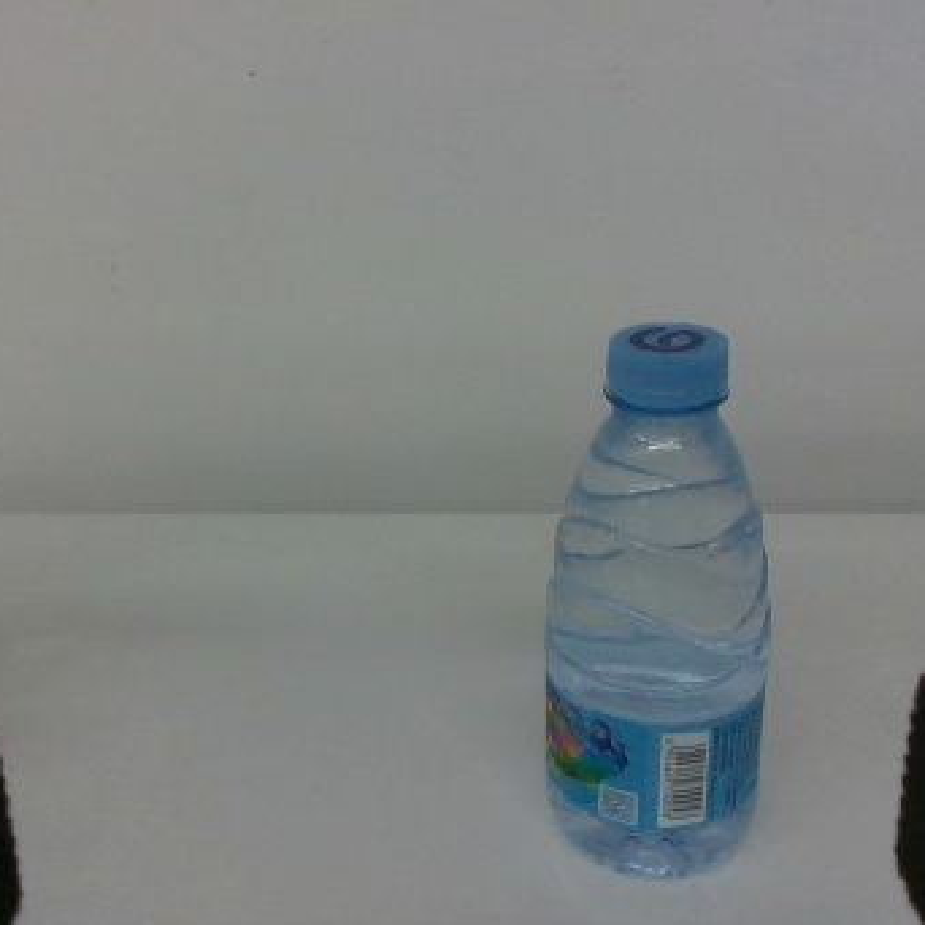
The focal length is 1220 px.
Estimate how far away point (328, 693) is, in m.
0.475
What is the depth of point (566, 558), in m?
0.351
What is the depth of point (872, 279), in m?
0.603
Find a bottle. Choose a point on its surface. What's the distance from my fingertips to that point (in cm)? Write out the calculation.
Where the fingertips would meet: pixel (479, 811), depth ≈ 11.9 cm
Bottle: pixel (658, 593), depth ≈ 33.3 cm
Forward = object depth − fingertip depth = 33.3 − 11.9 = 21.4 cm
Right of the fingertips ≈ 6.1 cm
Down from the fingertips ≈ -0.2 cm
Distance = √(forward² + right² + down²) = √(21.4² + 6.1² + (-0.2)²) = 22.3 cm
